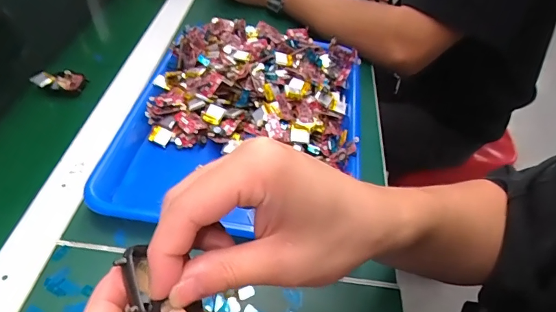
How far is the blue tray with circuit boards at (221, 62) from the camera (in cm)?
46.4
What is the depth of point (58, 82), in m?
0.500
